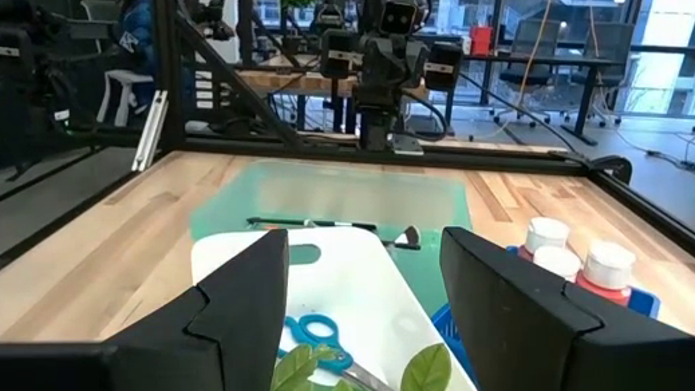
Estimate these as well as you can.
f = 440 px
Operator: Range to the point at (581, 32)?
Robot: roughly 432.9 cm
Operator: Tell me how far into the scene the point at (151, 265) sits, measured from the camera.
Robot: roughly 43.1 cm
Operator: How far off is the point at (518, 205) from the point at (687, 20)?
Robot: roughly 501.1 cm
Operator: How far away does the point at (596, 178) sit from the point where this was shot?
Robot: roughly 73.0 cm
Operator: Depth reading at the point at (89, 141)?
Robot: roughly 78.5 cm
